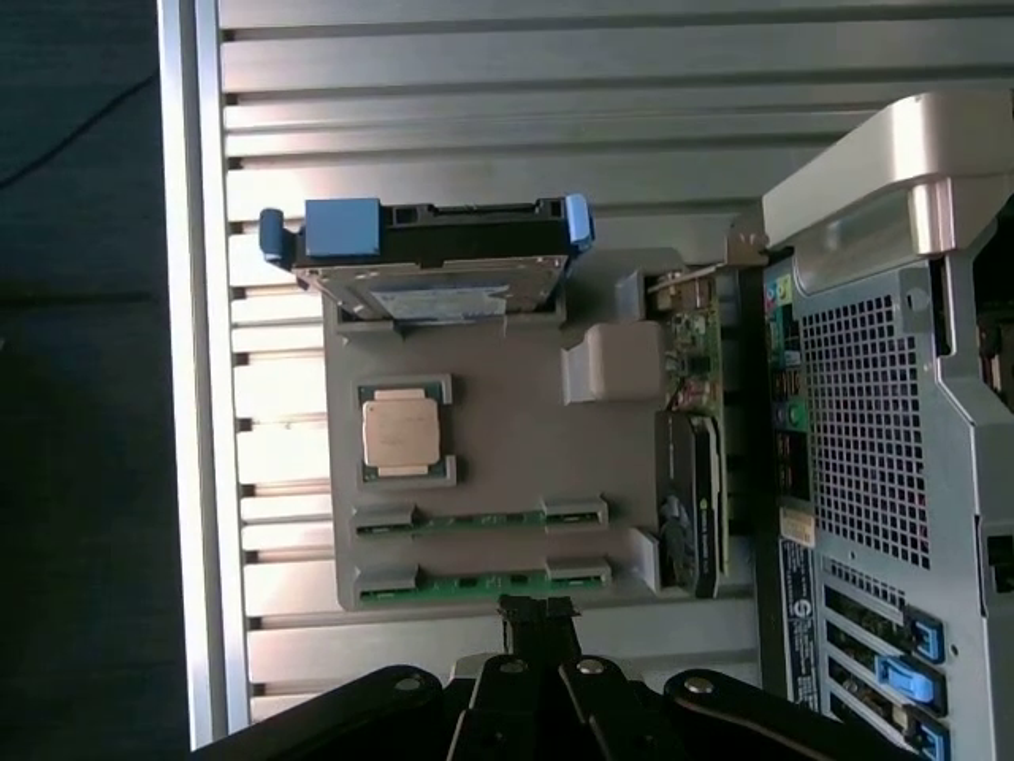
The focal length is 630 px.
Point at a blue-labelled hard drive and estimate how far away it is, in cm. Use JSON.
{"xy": [417, 265], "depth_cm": 22.8}
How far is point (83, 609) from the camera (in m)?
1.210
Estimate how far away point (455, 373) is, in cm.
37.2
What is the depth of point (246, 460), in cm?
37.6
